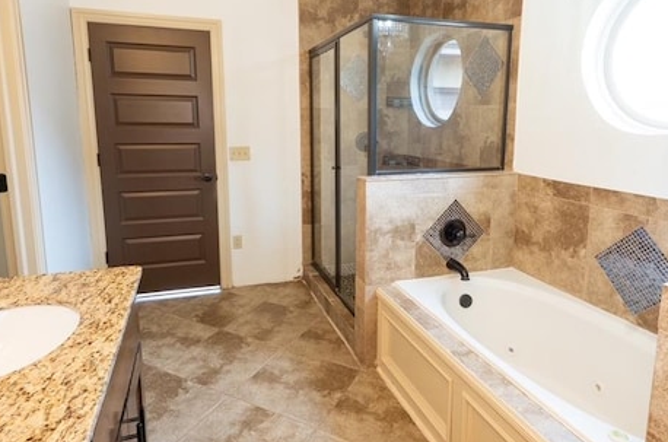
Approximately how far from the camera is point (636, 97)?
6.63 ft

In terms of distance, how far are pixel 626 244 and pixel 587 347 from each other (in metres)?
0.49

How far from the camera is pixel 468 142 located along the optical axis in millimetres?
2628

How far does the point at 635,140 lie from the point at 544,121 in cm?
48

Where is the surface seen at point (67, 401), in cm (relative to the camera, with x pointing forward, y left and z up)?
(68, 46, -31)

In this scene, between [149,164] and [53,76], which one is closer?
[53,76]

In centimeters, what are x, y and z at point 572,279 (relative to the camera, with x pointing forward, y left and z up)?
(227, -117, -29)

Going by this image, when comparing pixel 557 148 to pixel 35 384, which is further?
pixel 557 148

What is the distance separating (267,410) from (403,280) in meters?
0.96

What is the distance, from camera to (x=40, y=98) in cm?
197

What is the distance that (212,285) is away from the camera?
328cm

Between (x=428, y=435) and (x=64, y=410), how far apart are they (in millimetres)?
1581

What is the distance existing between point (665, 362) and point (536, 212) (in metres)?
1.64

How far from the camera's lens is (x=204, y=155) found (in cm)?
305

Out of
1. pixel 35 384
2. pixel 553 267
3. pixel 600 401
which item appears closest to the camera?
pixel 35 384

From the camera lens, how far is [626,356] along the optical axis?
193 centimetres

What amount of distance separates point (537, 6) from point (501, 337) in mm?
1736

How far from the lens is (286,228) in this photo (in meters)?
3.41

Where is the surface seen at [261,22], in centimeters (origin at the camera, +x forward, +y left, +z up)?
(304, 55, 148)

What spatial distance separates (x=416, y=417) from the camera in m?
1.96

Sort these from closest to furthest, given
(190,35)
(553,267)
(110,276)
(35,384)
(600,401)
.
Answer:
(35,384)
(110,276)
(600,401)
(553,267)
(190,35)

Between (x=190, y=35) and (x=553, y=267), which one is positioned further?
(x=190, y=35)

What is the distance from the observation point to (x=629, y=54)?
2.01 metres
